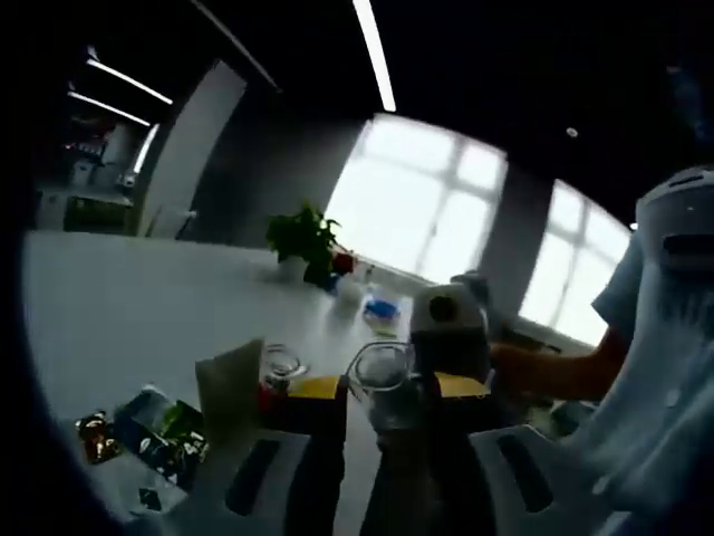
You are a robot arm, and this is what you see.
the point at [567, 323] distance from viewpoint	205.7 cm
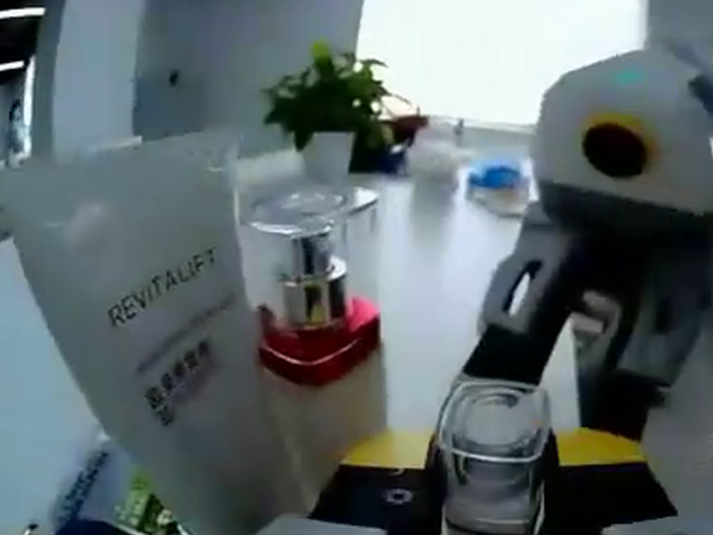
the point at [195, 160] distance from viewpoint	8.1 cm
